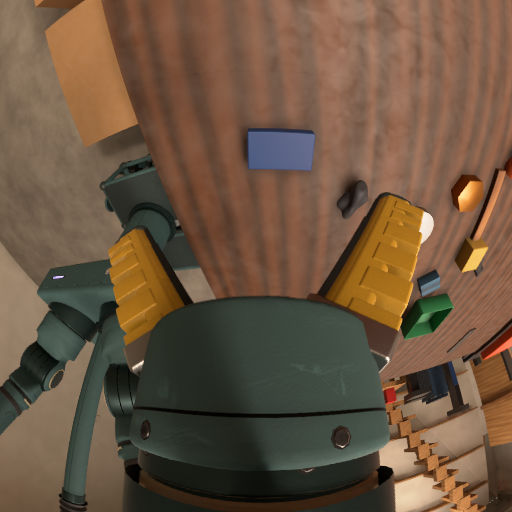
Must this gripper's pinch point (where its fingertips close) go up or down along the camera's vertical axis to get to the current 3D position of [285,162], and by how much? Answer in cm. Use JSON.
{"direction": "up", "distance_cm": 11.6}

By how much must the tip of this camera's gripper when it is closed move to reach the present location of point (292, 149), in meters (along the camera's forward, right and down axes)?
(0.175, 0.047, -0.130)

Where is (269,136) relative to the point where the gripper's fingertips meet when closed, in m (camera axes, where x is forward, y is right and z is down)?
(0.163, 0.015, -0.142)

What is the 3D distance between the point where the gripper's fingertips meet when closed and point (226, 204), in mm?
279

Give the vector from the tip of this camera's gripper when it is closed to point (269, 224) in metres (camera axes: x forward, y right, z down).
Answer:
(0.292, 0.021, -0.042)

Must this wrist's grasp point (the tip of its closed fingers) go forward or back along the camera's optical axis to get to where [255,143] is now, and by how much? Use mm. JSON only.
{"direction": "forward", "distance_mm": 171}

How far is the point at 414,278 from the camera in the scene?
20.22 inches

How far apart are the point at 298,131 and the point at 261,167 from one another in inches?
2.84

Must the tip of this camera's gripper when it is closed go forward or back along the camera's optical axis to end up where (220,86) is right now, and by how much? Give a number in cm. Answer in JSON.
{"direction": "forward", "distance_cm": 13.2}

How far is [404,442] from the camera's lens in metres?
2.524

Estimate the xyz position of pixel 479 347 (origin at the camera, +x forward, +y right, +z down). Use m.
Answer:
(1.103, 1.657, 0.678)

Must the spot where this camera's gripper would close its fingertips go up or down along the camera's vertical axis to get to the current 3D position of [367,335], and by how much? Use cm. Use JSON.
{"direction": "down", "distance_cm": 3.2}

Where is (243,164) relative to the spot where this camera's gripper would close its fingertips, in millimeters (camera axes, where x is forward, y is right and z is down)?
(214, -21, -122)

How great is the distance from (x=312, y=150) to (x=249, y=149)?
0.085 metres

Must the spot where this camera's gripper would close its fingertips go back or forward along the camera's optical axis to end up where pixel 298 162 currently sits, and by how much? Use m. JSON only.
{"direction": "forward", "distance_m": 0.189}

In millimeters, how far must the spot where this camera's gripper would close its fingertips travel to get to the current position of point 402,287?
74

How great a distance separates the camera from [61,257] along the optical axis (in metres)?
1.701

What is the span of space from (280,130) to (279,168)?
5.4 cm

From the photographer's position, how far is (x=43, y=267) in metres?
1.819

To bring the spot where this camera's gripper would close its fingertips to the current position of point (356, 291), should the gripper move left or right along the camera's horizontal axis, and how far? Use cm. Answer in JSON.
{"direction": "right", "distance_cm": 2.6}
